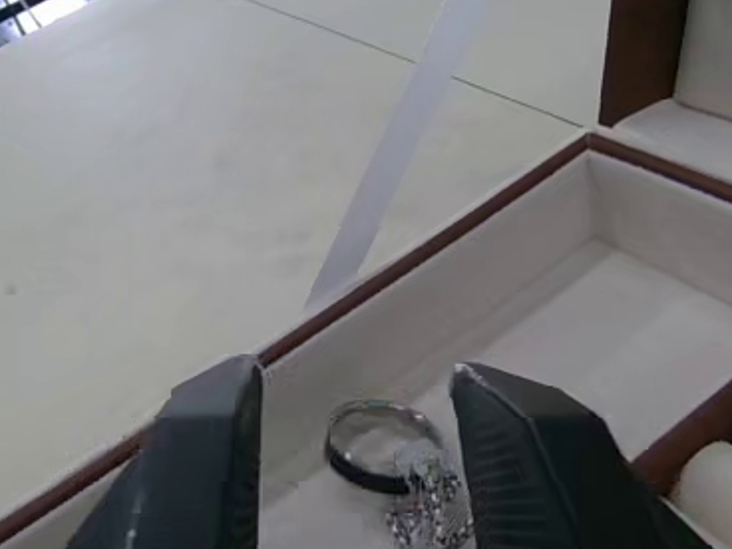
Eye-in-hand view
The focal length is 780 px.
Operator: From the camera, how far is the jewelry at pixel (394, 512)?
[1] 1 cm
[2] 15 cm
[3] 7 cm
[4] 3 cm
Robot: 2
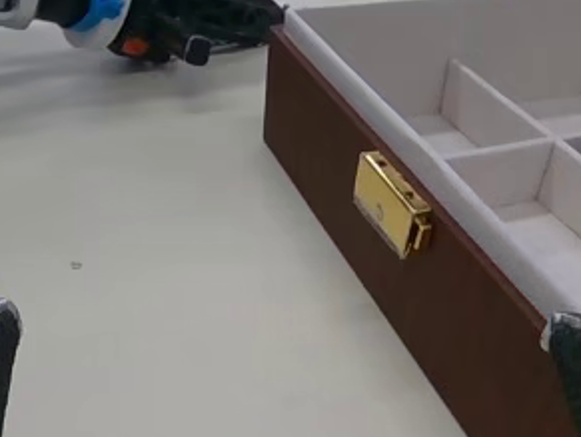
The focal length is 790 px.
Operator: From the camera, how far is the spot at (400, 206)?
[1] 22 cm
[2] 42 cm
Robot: 1
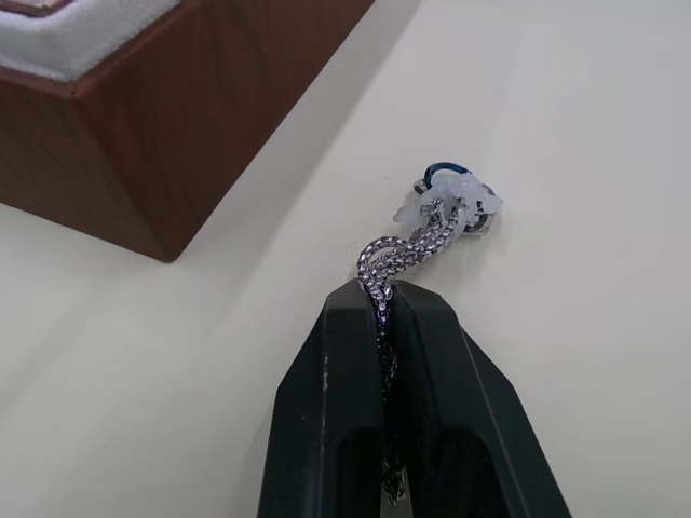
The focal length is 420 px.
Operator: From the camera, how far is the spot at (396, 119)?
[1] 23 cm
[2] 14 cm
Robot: 2
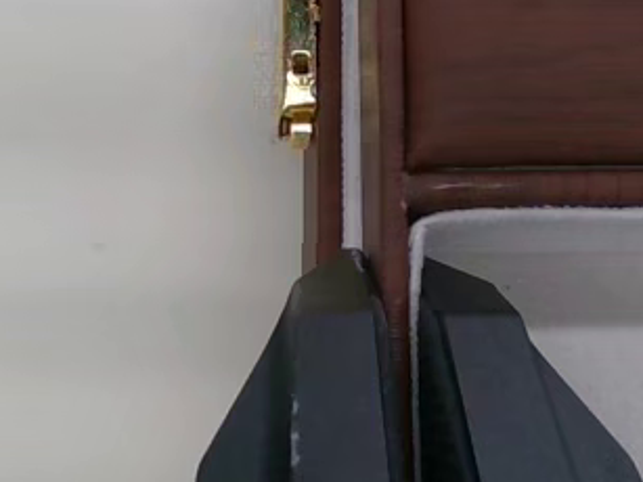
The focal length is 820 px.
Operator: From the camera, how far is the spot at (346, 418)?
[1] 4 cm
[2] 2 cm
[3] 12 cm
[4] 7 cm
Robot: 4
